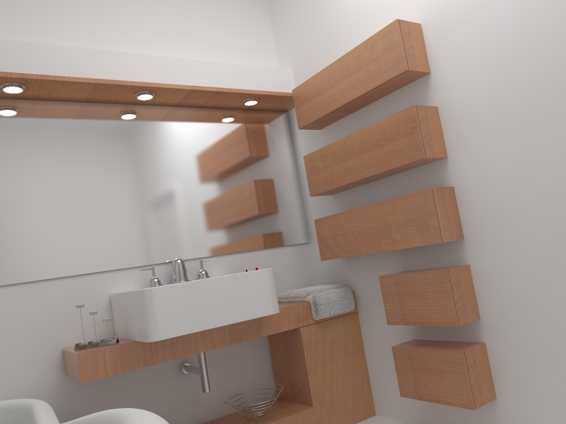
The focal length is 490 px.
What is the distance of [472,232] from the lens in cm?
218

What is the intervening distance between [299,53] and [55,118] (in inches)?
59.5

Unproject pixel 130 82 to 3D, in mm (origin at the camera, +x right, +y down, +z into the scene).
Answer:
(-756, -644, 2434)

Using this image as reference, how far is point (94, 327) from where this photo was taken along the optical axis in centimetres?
219

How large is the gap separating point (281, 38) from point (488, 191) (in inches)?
71.5

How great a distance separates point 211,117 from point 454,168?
1.46m

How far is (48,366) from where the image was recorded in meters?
2.26

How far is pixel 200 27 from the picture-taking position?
9.95 feet

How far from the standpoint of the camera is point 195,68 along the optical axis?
280cm

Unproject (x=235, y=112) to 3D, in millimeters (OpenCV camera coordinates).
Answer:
(-294, -618, 3053)

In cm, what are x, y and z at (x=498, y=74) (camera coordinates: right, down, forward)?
(89, -57, 203)

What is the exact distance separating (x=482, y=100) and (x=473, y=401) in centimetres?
128

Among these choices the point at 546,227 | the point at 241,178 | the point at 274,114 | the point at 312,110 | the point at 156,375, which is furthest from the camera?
the point at 274,114

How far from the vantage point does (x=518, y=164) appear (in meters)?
1.98

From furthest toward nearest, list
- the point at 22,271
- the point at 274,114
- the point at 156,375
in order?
the point at 274,114, the point at 156,375, the point at 22,271

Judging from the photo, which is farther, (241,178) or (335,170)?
(241,178)

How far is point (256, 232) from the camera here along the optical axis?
2981mm

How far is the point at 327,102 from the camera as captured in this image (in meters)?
2.68

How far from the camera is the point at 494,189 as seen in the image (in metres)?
2.08

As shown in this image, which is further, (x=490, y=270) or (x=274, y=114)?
(x=274, y=114)

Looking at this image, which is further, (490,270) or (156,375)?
(156,375)

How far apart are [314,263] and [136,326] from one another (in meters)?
1.34

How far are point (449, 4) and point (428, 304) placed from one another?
4.42 ft
